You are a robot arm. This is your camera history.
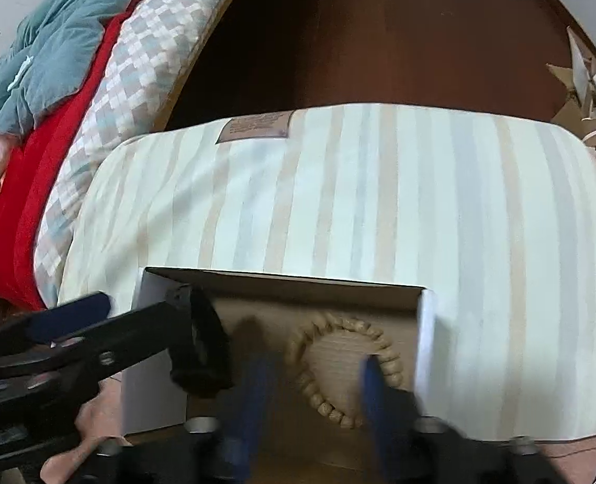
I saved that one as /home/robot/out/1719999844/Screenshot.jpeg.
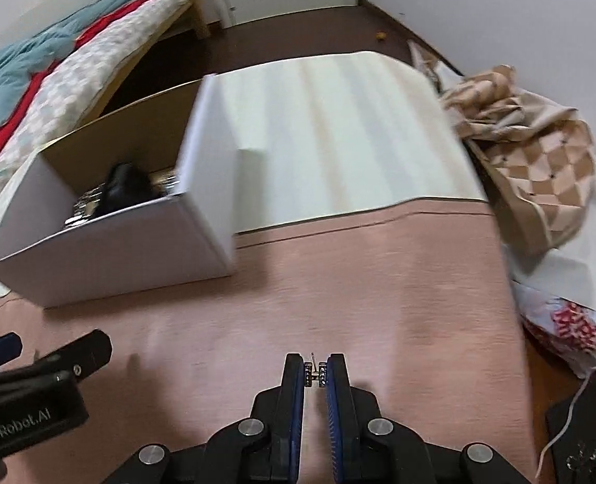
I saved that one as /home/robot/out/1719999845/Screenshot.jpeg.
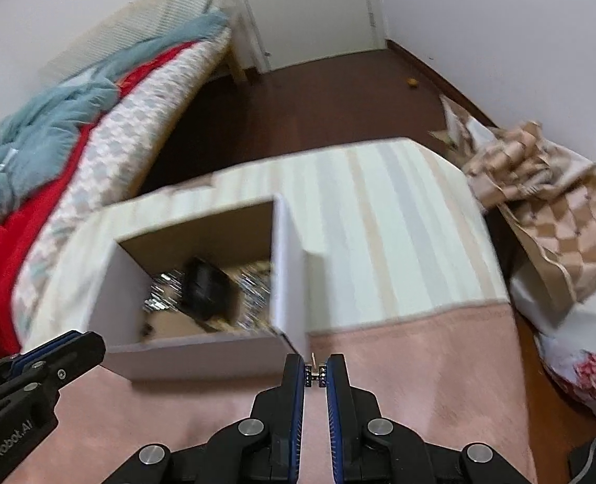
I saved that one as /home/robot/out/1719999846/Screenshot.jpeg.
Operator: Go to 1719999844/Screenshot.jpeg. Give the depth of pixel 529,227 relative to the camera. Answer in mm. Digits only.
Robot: 186
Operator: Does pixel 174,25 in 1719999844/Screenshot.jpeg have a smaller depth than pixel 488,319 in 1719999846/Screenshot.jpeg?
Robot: no
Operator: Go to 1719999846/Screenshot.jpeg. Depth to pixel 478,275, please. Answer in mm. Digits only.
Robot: 240
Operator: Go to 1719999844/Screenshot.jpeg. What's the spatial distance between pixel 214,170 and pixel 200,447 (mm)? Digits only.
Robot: 261
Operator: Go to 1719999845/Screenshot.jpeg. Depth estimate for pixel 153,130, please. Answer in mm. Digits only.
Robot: 225
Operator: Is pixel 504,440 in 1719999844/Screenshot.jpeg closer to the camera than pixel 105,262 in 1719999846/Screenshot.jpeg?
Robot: yes
